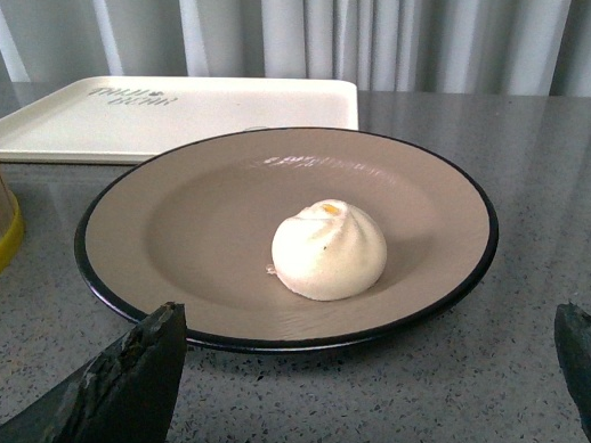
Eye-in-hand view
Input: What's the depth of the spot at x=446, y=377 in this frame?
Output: 0.21 m
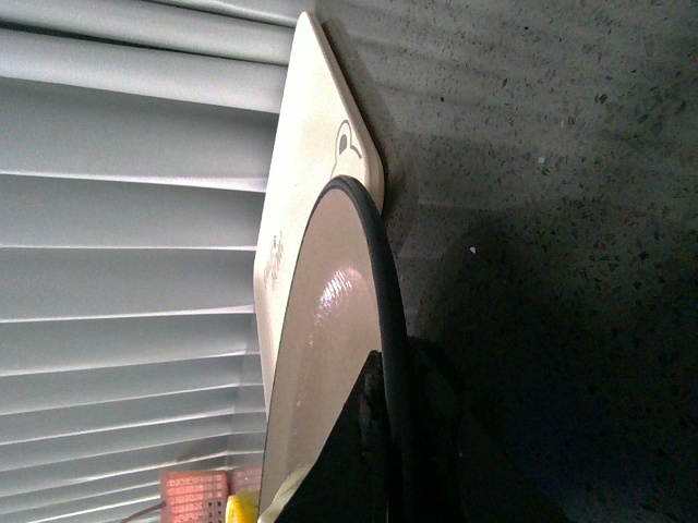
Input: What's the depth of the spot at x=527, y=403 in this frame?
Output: 0.14 m
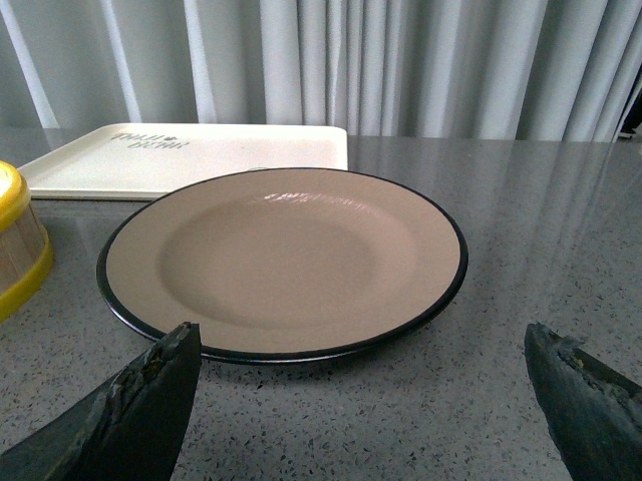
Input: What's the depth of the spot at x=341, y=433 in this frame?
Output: 0.19 m
